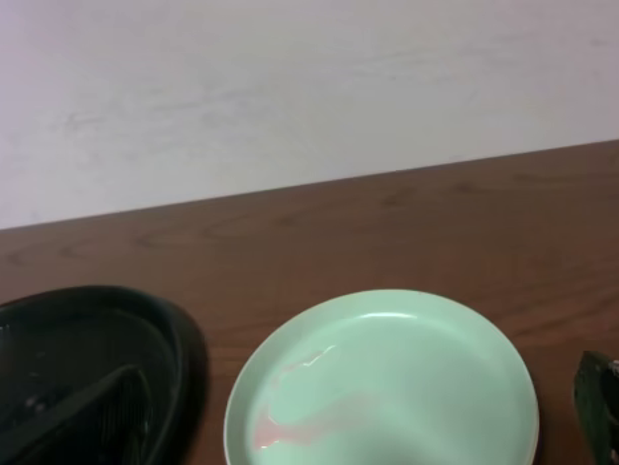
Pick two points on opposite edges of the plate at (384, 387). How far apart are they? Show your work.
Physical size ≈ 18.8 cm
Edges: (235, 383), (531, 383)
Apparent size = 531 - 235 = 296 px
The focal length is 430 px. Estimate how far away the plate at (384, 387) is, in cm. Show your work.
Depth = focal length × physical size / apparent size = 430 × 18.8 / 296 = 27.3 cm
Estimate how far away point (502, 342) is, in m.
0.283
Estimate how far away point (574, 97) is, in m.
0.558
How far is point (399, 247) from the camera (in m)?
0.451
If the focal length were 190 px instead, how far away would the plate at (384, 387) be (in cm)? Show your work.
Depth = focal length × physical size / apparent size = 190 × 18.8 / 296 = 12.1 cm
